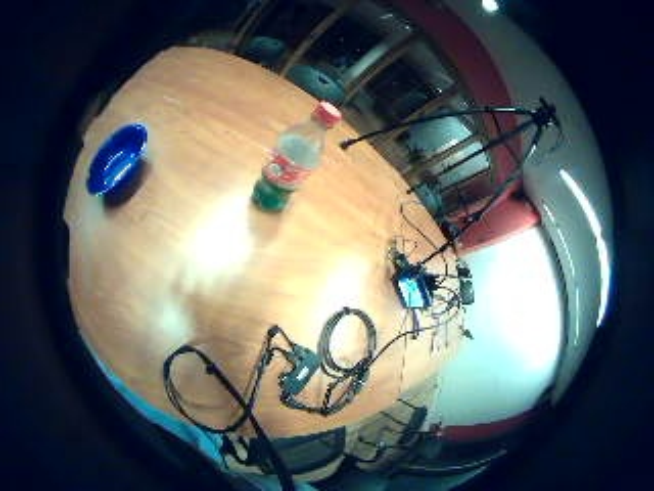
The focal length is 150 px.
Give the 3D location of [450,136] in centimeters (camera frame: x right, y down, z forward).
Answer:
(244.9, -207.7, 227.9)

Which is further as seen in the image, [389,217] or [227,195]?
[389,217]

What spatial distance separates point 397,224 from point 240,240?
56.8 cm

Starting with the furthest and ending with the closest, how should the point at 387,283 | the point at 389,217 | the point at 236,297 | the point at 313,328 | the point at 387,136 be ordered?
the point at 387,136
the point at 389,217
the point at 387,283
the point at 313,328
the point at 236,297

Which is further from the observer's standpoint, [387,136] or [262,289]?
[387,136]

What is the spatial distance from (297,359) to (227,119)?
581 mm

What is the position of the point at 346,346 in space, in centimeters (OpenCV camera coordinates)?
(3.3, 25.4, 30.7)

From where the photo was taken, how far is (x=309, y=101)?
565 millimetres

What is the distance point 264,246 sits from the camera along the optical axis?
0.275 metres

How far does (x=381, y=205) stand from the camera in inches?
22.66

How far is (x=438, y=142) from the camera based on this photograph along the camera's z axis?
2473 millimetres

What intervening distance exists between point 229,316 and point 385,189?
2.276ft

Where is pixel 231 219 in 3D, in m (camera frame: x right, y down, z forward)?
(-0.182, -0.030, 0.250)

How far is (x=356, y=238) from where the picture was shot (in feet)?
1.418

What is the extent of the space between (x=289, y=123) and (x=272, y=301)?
0.525 m

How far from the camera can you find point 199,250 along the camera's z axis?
0.200 meters

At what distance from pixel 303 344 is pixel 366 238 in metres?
0.329

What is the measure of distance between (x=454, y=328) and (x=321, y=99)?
1827 mm

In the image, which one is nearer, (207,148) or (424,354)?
(207,148)

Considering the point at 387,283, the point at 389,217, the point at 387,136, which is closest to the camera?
the point at 387,283

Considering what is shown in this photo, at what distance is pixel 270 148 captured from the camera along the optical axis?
0.355 m

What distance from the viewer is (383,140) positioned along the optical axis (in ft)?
5.999

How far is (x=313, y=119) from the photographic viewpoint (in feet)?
0.517
